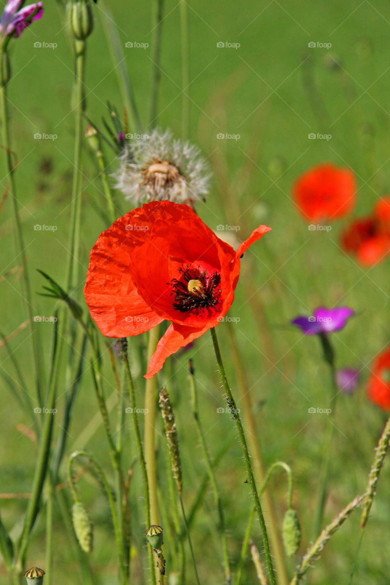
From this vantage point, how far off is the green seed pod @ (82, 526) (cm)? 37.4 centimetres
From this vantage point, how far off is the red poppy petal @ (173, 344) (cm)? 33.4 centimetres
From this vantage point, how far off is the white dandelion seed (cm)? 41.1 centimetres
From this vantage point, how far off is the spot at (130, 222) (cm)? 34.5 centimetres
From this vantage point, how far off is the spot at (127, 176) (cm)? 42.4 centimetres
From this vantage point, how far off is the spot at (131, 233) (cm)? 35.0 centimetres
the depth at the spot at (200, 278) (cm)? 37.2 centimetres
